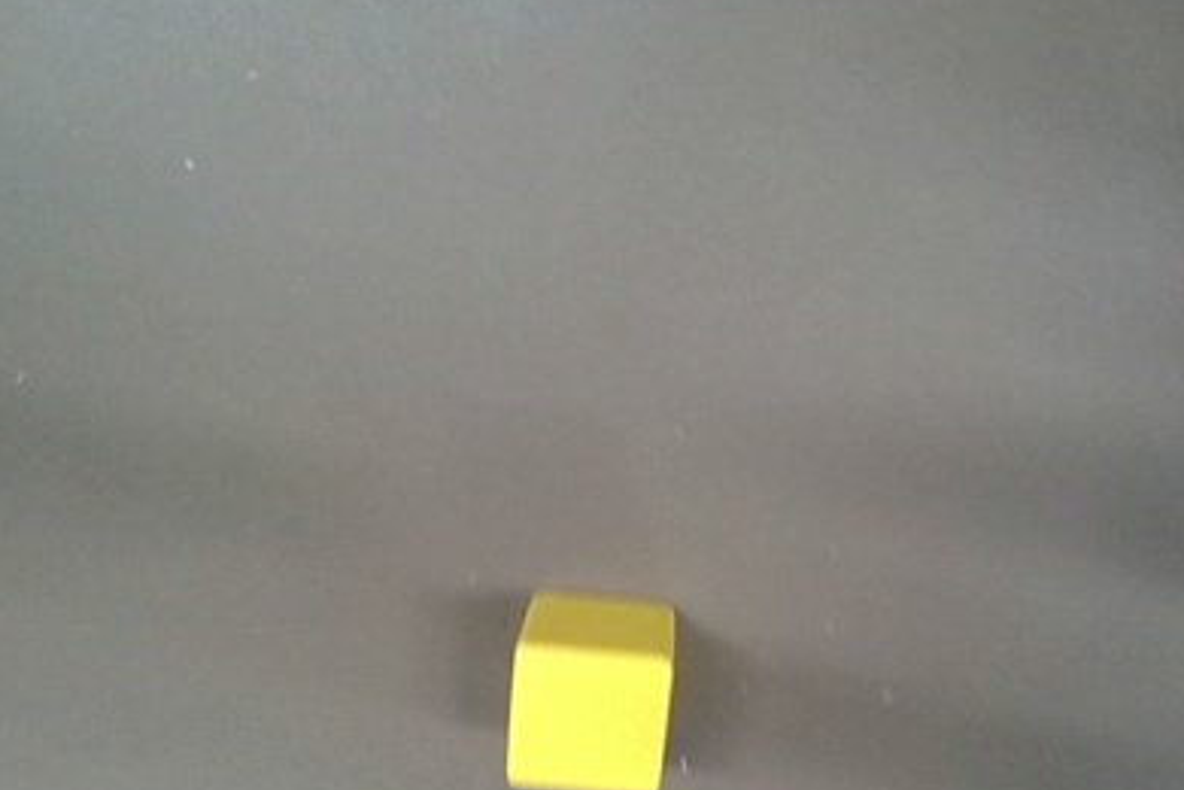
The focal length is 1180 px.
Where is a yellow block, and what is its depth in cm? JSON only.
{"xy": [593, 651], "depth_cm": 36.8}
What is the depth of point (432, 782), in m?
0.438
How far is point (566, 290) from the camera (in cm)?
37.8
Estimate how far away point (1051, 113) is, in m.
0.355
